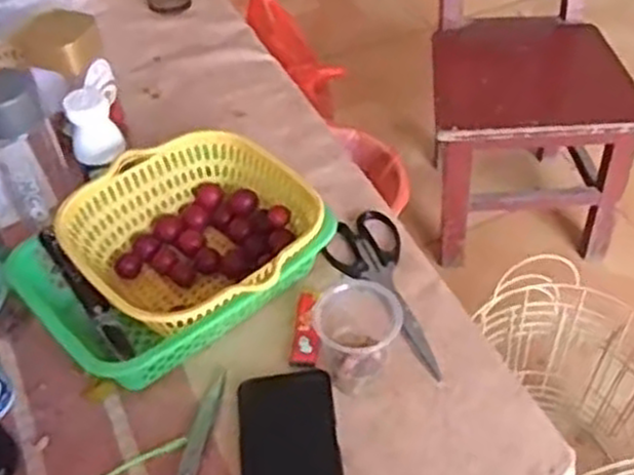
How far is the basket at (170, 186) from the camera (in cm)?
73.1
